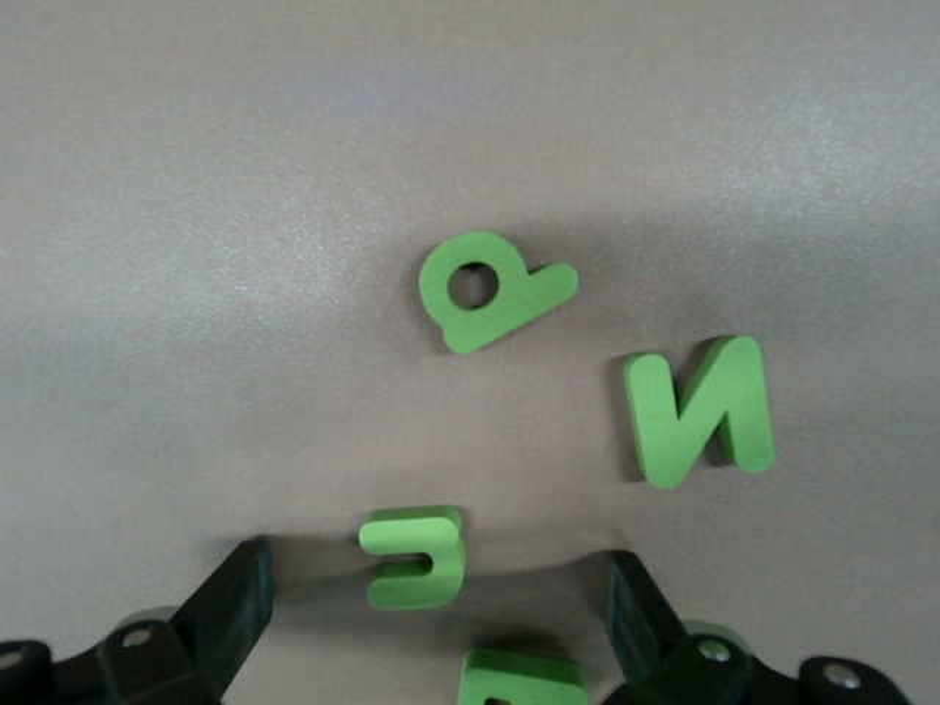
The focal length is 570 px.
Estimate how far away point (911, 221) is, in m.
0.127
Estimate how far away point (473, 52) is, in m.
0.125
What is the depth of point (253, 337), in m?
0.136
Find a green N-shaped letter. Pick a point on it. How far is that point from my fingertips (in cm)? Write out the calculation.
Where the fingertips would meet: pixel (438, 574), depth ≈ 16.4 cm
Green N-shaped letter: pixel (726, 395), depth ≈ 12.7 cm
Forward = object depth - fingertip depth = 12.7 - 16.4 = -3.7 cm
Right of the fingertips ≈ 6.7 cm
Down from the fingertips ≈ -5.4 cm
Total distance = sqrt(forward^2 + right^2 + down^2) = sqrt((-3.7)^2 + 6.7^2 + (-5.4)^2) = 9.4 cm
